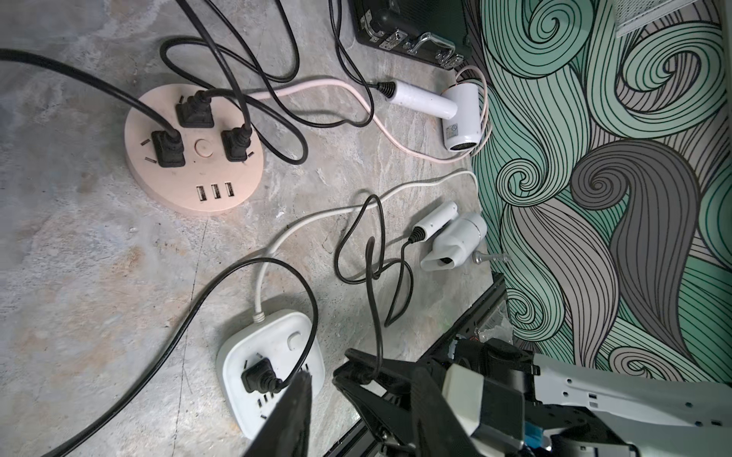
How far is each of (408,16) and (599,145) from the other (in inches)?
18.07

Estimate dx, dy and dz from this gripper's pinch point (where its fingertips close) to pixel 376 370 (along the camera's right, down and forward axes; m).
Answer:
(0.015, 0.069, 0.143)

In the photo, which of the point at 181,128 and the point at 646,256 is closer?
the point at 181,128

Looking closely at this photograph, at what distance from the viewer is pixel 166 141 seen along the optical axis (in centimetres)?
18.7

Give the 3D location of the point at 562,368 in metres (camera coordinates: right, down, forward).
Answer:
(0.304, 0.191, 0.386)

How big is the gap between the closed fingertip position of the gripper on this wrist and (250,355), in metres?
0.19

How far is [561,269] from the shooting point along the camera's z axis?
2.033ft

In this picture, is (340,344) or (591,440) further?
(340,344)

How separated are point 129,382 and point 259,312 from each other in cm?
10.9

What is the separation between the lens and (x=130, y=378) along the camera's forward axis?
0.691ft

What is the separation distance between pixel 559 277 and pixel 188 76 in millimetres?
793

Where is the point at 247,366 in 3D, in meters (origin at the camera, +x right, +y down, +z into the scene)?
(-0.107, 0.118, 0.242)

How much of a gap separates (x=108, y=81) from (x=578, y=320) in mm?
902

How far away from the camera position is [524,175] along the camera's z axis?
0.63 m

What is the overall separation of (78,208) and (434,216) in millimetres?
449

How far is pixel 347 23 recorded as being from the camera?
1.310 ft

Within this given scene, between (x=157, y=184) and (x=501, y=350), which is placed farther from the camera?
(x=501, y=350)

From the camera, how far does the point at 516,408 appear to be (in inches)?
6.31

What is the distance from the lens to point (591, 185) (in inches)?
21.59

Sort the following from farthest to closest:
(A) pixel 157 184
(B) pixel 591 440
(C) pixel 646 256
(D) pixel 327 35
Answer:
(C) pixel 646 256 > (D) pixel 327 35 > (B) pixel 591 440 > (A) pixel 157 184

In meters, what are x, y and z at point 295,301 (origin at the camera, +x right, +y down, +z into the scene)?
(-0.079, 0.077, 0.310)

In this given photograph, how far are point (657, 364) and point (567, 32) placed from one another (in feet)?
2.21

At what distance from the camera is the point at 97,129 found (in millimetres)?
209

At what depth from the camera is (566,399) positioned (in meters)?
0.35

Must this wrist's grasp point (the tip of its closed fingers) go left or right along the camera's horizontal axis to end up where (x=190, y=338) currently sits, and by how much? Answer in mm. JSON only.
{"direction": "left", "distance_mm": 160}

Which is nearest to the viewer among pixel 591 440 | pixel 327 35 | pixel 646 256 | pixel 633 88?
pixel 591 440

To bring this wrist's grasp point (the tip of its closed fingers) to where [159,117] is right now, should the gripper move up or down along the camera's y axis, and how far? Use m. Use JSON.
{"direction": "up", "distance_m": 0.120}
